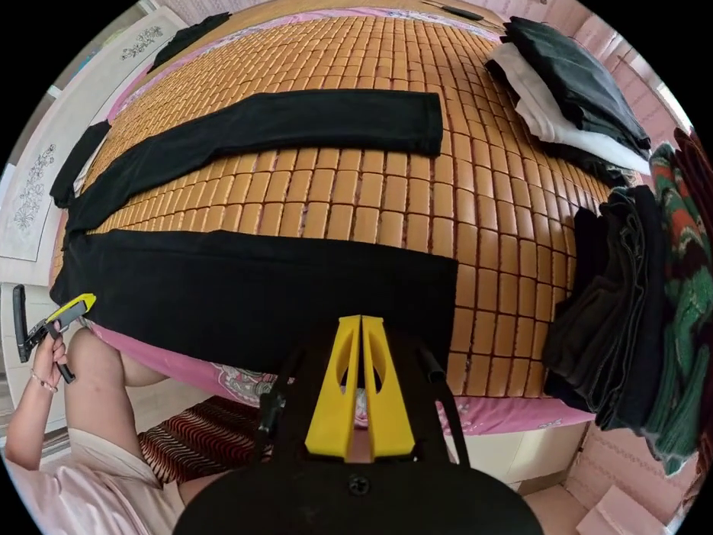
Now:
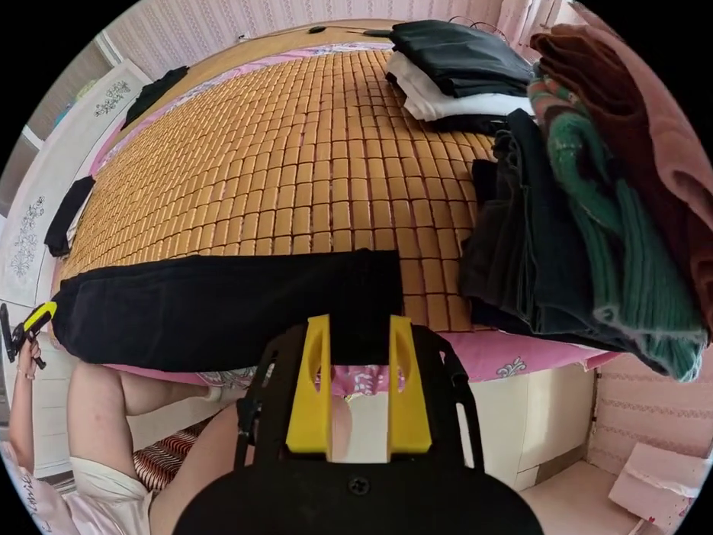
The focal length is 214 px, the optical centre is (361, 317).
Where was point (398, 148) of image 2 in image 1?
[507, 162]
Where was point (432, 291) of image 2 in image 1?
[520, 354]
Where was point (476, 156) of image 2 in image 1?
[578, 200]
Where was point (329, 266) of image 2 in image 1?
[426, 309]
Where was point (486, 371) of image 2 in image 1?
[532, 425]
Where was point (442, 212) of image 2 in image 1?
[545, 262]
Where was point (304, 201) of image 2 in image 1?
[396, 204]
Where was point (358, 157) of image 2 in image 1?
[462, 159]
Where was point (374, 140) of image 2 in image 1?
[479, 140]
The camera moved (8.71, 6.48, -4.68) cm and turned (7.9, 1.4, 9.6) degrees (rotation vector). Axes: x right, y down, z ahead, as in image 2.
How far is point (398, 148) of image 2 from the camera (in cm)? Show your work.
Same point in image 1: (507, 162)
Lens distortion: too large to triangulate
Estimated depth ≈ 26.2 cm
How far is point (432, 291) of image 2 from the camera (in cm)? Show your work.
Same point in image 1: (520, 354)
Lens distortion: too large to triangulate
Estimated depth ≈ 22.9 cm
